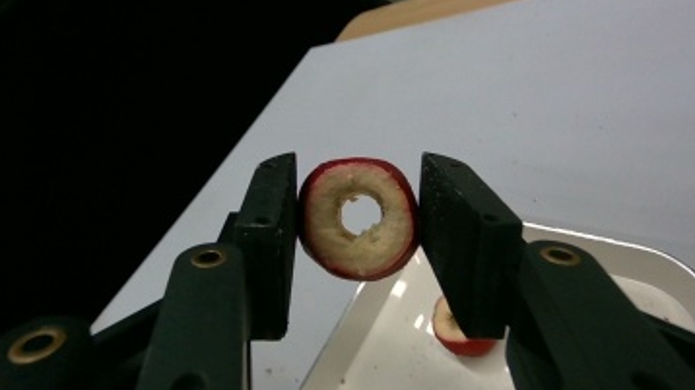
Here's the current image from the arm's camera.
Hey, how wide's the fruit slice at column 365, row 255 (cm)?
Close to 2.2 cm.

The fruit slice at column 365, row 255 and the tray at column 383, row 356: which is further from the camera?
I'd go with the tray.

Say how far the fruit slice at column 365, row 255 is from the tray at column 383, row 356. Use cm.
roughly 17.0 cm

